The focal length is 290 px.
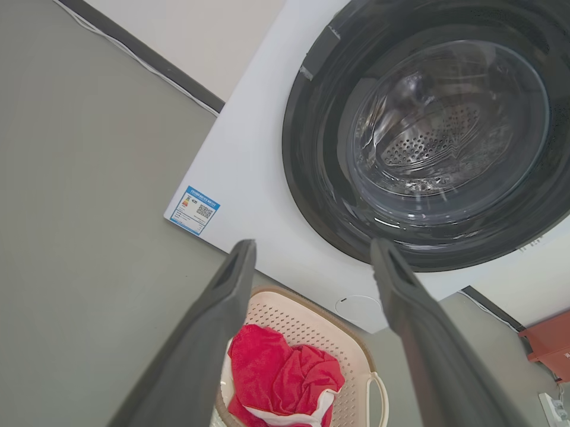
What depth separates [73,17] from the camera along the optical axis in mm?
1044

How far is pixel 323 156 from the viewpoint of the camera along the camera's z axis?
0.488 metres

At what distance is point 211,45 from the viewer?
43.37 inches

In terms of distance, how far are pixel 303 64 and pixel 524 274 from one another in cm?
160.4

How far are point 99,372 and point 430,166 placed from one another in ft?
2.099

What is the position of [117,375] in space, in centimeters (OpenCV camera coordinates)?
(-26.1, 25.4, 46.7)

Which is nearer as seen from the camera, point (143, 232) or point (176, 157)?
point (143, 232)

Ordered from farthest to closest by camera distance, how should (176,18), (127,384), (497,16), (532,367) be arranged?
1. (532,367)
2. (176,18)
3. (127,384)
4. (497,16)

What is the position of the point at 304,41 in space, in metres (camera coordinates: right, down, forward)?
(0.027, -0.241, 0.415)

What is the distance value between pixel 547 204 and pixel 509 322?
1589 mm

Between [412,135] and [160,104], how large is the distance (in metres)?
0.840

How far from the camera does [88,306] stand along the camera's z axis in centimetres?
51.2

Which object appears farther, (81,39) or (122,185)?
(81,39)

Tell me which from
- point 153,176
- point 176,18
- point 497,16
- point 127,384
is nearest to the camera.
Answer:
point 497,16

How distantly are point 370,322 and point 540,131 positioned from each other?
1.884ft

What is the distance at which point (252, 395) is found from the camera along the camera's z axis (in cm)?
50.5

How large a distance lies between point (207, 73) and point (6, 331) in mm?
1016

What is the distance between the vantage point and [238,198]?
60.0 cm

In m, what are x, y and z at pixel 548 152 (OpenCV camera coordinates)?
(0.412, -0.098, 0.412)

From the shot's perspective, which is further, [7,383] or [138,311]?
[138,311]

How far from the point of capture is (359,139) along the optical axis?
492 millimetres

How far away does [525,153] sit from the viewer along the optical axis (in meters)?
0.437

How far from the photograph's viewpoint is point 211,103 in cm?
121.5
